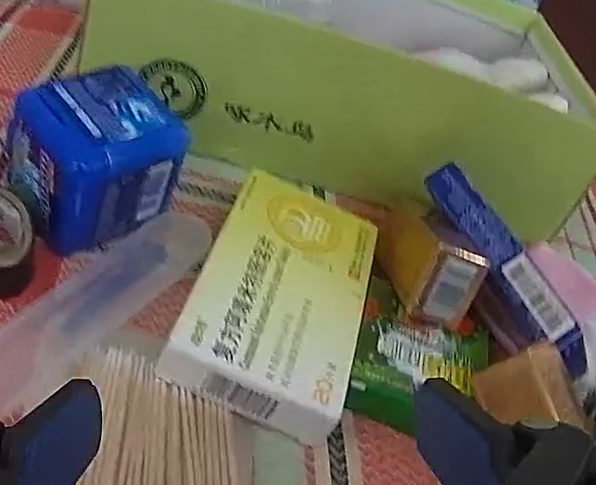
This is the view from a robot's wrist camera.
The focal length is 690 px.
<question>which one closer to camera, the spot at pixel (469, 170) or the spot at pixel (191, 305)?
[A] the spot at pixel (191, 305) [B] the spot at pixel (469, 170)</question>
<answer>[A]</answer>
<question>camera to the spot at pixel (110, 115) distance pls
[A] 44.7 centimetres [B] 25.8 centimetres [C] 77.5 centimetres [D] 14.9 centimetres</question>
<answer>[B]</answer>
<question>Distance from camera to the spot at pixel (294, 95): does it exceed 20 centimetres?
[A] No [B] Yes</question>
<answer>[B]</answer>
<question>Range to the spot at pixel (107, 418)?
[A] 22.3 centimetres [B] 10.6 centimetres</question>
<answer>[A]</answer>
<question>What's the camera's distance to the spot at pixel (39, 57)?
[A] 68.6 centimetres [B] 10.2 centimetres [C] 19.2 centimetres [D] 36.3 centimetres</question>
<answer>[D]</answer>
<question>How far apart, point to point, are the spot at pixel (110, 115) and the spot at pixel (525, 74)?
[A] 27.4 centimetres [B] 15.8 centimetres</question>
<answer>[A]</answer>
